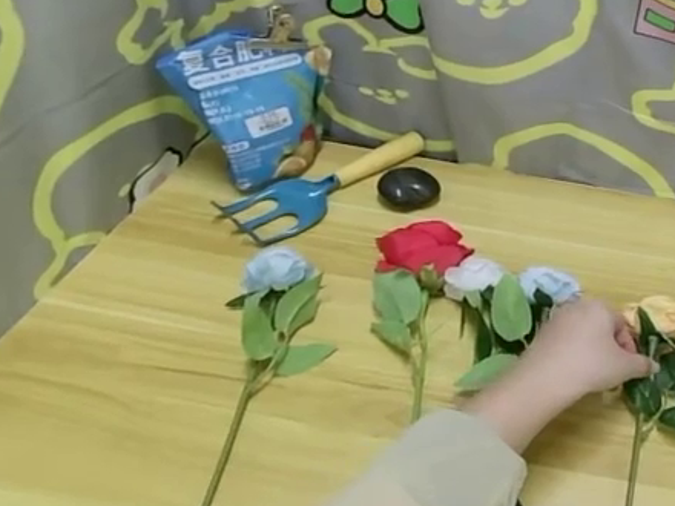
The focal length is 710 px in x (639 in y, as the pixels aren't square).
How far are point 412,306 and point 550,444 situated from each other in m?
0.150

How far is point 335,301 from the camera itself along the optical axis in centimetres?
62.2

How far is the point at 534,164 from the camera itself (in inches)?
27.68

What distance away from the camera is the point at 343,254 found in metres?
0.657

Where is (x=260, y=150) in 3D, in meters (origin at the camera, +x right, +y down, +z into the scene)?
(-0.068, -0.103, 0.693)

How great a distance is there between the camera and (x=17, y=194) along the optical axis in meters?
0.611

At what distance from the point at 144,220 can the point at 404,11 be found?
30.5 cm

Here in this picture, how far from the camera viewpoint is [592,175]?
68.3 centimetres

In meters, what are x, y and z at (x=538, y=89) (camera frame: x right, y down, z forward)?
(0.176, -0.165, 0.632)

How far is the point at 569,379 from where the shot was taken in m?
0.434

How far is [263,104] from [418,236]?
0.212 m

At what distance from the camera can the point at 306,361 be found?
1.916 ft

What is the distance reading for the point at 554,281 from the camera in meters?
0.549

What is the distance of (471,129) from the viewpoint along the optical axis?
69.7 centimetres

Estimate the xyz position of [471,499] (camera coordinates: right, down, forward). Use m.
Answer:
(0.065, 0.133, 0.369)
